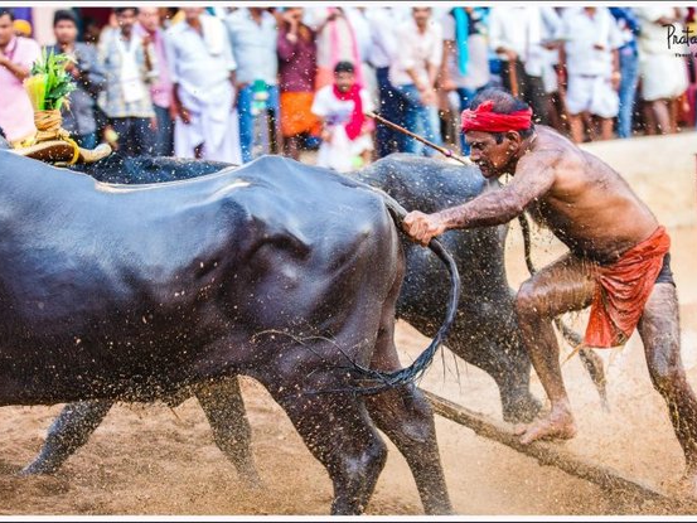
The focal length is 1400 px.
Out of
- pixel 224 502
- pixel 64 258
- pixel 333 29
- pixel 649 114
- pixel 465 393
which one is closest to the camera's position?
pixel 64 258

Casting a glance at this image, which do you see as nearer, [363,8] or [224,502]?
[224,502]

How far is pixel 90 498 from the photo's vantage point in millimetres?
6902

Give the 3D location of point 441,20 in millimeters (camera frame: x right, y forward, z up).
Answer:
(786, 11769, 2028)

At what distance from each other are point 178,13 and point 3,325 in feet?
19.4

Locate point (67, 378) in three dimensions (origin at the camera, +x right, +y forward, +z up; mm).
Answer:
(-1177, 5862, -491)

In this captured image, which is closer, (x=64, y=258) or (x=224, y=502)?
(x=64, y=258)

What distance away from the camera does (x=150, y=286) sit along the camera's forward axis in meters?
5.74

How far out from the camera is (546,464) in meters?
6.87

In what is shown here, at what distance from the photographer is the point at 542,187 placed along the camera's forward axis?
6.39 m

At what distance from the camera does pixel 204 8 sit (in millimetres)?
11116

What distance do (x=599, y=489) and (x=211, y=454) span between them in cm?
213

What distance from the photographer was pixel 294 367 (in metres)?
5.91

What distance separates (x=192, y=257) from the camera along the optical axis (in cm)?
573

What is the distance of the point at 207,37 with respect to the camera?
11085 millimetres

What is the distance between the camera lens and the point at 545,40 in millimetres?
12459

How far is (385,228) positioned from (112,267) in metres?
1.15

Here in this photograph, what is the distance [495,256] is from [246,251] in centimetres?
246

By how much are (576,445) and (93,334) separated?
133 inches

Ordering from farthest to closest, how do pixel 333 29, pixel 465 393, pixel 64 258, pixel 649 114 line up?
1. pixel 649 114
2. pixel 333 29
3. pixel 465 393
4. pixel 64 258

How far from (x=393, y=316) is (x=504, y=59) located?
6333 millimetres

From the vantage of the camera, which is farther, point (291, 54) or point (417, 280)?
point (291, 54)

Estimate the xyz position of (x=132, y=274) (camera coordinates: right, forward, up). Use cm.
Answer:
(-88, 574, -5)
